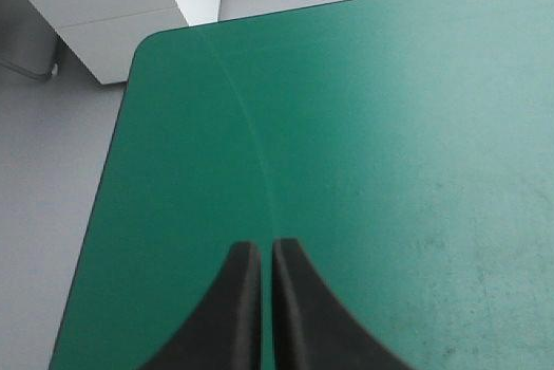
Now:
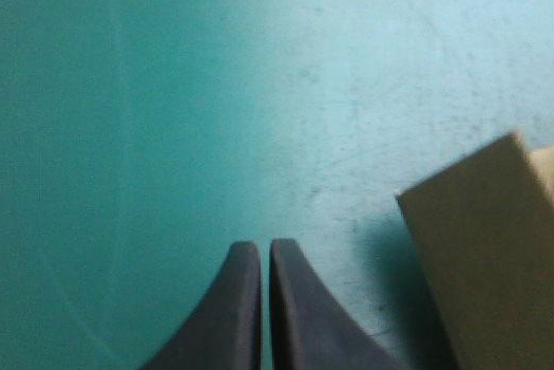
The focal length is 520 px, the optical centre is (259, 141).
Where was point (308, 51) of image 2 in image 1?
[432, 221]
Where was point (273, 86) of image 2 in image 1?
[403, 252]
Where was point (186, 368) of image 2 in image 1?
on the gripper
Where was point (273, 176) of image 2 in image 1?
[408, 334]
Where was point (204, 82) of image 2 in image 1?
[342, 248]
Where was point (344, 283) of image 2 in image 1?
out of view
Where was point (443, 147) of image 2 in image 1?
out of view
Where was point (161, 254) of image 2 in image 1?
out of view
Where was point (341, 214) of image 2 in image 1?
out of view
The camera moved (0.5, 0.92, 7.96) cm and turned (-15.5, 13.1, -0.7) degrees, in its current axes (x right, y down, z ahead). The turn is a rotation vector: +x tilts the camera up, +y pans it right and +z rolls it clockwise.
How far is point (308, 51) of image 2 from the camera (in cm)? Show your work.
In image 1: (432, 221)
Lens distortion: small
Corrected for the turn = (432, 221) rotated by (15.5, -13.1, 0.7) degrees = (306, 80)
Shift in y = 80 - 51 = 29 px
Pixels from centre = 80 - 141 = -61 px
Depth = (focal length * move down - pixels from centre * move ahead) / shift = (520 * 0.92 - (-61) * 7.96) / 29 = (478.4 - (-485.56)) / 29 = 963.96 / 29 = 33.2 cm
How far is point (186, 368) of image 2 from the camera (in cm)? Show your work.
In image 1: it moves with the camera, so can't triangulate
Estimated depth ~ 7.0 cm
